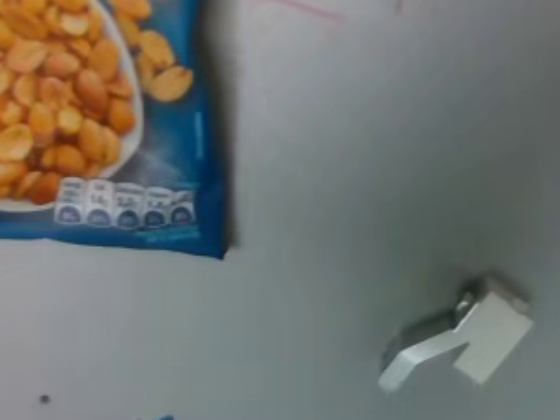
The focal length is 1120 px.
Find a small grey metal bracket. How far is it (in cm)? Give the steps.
Position in the image: (488, 322)
Edge pixels: (435, 317), (479, 384)
Apparent size = sqrt((479 - 435)^2 + (384 - 317)^2) = 80 px
Real size: about 3.0 cm
Distance from the camera = focal length * real size / apparent size = 1120 * 3.0 / 80 = 42.0 cm
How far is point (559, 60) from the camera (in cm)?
38.4
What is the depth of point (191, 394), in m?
0.424
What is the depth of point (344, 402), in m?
0.427
